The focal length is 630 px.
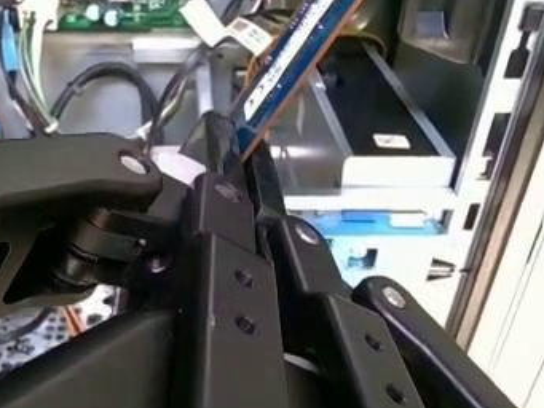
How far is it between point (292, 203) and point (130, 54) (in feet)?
0.554

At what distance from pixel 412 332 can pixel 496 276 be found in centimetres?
15.7

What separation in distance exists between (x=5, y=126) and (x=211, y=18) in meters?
0.148

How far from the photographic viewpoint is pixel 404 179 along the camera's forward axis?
0.238 m

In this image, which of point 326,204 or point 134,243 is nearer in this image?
point 134,243

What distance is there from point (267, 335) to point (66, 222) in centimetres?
3.7

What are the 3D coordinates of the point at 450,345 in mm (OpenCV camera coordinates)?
(31, 25, 116)

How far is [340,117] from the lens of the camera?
0.259 m

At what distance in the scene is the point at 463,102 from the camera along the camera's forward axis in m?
0.238

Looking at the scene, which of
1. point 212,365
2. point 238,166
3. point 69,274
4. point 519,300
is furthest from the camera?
point 519,300

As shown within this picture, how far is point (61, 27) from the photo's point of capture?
33.0cm

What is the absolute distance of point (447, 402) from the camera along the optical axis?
107 mm

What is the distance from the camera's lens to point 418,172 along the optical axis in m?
0.238

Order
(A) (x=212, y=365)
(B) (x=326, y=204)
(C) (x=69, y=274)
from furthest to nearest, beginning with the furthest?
(B) (x=326, y=204) → (C) (x=69, y=274) → (A) (x=212, y=365)

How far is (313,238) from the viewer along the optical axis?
0.422 feet

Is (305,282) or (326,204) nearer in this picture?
(305,282)

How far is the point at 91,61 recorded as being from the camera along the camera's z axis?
349 mm

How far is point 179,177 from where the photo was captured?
12.4 cm

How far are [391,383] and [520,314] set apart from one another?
0.453m

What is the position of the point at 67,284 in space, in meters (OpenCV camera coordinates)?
(-0.033, 0.013, 0.100)

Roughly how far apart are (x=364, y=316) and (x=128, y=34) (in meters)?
0.280

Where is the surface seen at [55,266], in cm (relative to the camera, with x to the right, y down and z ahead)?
(-3.6, 1.0, 10.0)

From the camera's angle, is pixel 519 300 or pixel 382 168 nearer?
pixel 382 168
